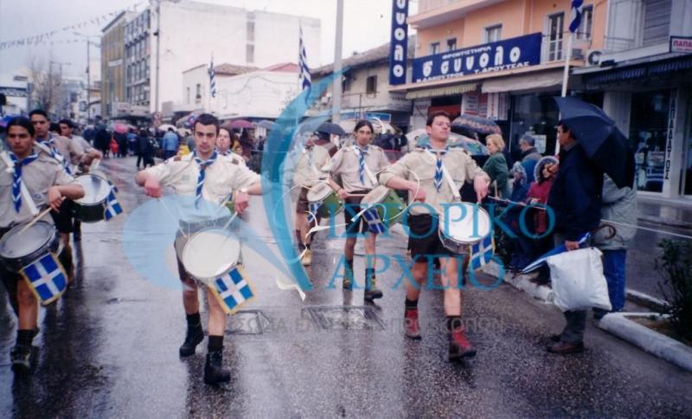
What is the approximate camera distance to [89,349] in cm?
471

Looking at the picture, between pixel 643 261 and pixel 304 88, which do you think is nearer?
pixel 643 261

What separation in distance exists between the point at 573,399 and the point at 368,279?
9.30 feet

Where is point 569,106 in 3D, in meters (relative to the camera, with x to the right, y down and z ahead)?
(1.91, -0.87, 5.12)

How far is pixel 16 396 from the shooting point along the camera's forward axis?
12.6 ft

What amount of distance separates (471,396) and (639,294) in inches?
148

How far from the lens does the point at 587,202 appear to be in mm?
4910

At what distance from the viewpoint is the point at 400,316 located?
19.4 feet

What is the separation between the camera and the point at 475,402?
3969 mm

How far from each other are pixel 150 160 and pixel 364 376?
24.2 m

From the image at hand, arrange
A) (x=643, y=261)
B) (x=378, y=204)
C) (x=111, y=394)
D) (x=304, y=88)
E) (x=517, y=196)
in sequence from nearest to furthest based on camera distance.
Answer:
(x=111, y=394) → (x=378, y=204) → (x=517, y=196) → (x=643, y=261) → (x=304, y=88)

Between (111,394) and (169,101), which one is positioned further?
(169,101)

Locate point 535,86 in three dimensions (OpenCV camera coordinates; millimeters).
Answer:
(6325, -4106, 20016)

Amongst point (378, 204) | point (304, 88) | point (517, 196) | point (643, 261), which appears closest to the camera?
point (378, 204)

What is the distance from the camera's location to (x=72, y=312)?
5641mm

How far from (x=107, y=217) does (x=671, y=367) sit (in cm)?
544

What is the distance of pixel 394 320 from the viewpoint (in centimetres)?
577

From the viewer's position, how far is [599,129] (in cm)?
484

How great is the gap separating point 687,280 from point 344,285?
347 centimetres

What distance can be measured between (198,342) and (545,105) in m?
19.6

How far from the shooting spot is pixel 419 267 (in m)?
5.17

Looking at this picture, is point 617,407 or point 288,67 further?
point 288,67

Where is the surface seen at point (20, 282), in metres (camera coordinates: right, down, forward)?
(-2.38, 0.54, 4.40)
